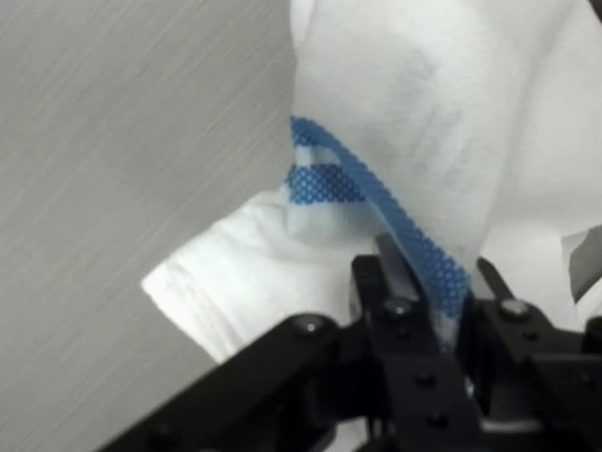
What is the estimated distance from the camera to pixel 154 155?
0.406 metres

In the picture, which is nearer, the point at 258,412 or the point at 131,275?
the point at 258,412

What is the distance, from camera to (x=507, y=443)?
0.093 meters

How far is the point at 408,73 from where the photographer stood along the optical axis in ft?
0.517

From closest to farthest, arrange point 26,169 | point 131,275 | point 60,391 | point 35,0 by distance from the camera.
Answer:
point 35,0, point 26,169, point 131,275, point 60,391

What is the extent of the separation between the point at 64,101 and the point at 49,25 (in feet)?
0.151

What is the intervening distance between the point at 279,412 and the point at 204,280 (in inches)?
3.65

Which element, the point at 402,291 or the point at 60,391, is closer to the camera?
the point at 402,291

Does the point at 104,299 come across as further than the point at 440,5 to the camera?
Yes

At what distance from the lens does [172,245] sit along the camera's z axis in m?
0.432

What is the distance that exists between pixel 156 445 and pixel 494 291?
0.283 ft

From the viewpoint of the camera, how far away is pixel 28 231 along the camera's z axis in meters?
0.422

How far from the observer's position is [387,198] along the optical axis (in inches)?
6.47

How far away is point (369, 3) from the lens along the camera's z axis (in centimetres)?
15.9

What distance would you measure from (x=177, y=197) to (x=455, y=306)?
0.302 metres

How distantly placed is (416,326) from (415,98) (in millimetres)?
64

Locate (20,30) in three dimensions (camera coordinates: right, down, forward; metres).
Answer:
(-0.167, -0.116, 0.368)

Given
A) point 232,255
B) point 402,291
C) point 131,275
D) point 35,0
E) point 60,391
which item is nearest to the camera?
point 402,291

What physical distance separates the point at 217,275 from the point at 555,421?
115 mm

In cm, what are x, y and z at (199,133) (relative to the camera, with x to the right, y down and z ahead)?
(-6.6, -6.1, 40.2)

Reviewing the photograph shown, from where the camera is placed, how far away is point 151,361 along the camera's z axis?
47.0 centimetres

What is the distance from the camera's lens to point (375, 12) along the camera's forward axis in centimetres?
15.9

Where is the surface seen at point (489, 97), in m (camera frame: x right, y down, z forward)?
(0.047, -0.032, 0.155)
